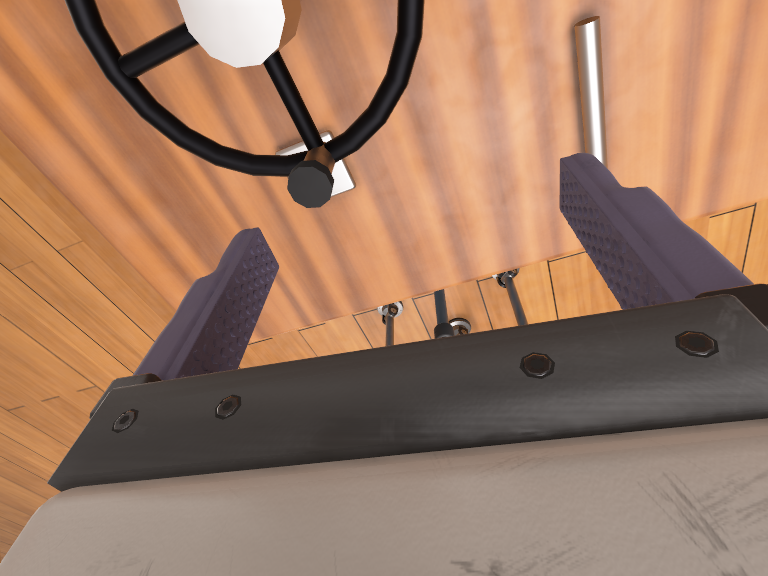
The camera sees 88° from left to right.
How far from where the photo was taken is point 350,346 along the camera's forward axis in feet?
5.387

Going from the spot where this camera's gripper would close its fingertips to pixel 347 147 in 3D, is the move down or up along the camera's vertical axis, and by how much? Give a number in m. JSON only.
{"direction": "up", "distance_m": 0.048}

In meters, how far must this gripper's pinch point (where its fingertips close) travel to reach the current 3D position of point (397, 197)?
0.235

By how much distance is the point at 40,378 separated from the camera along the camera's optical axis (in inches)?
72.64

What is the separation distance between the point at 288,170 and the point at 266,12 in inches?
2.93

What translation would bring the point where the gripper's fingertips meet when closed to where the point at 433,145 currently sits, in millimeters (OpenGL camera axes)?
(35, 97, -195)

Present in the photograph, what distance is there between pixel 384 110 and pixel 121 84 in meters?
0.130

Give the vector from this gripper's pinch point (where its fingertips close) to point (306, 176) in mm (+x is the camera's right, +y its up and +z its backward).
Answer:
(-44, 26, -39)

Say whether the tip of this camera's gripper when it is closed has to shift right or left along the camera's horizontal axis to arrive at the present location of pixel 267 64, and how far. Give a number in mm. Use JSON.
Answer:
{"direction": "left", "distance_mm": 63}

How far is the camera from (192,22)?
0.554ft

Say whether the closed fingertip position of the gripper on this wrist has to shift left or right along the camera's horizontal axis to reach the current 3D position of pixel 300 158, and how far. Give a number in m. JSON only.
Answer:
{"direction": "left", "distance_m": 0.053}

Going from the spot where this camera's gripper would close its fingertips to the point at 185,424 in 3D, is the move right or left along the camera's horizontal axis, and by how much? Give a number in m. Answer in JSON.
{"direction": "left", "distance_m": 0.041}

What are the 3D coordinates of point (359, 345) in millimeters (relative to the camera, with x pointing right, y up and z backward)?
(-100, -235, -1636)

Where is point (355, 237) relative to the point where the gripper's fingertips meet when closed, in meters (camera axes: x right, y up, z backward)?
(-0.037, 0.025, -0.257)

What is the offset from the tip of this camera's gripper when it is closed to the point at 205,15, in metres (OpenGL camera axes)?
(-0.082, 0.087, -0.017)

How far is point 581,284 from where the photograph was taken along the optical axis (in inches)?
55.22

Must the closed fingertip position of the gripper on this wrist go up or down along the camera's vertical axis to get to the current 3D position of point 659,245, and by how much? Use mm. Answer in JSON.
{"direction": "down", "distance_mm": 17}

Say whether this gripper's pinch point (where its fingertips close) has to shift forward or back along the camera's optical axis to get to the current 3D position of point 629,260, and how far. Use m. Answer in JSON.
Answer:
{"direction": "back", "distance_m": 0.057}

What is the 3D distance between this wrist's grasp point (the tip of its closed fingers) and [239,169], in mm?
121
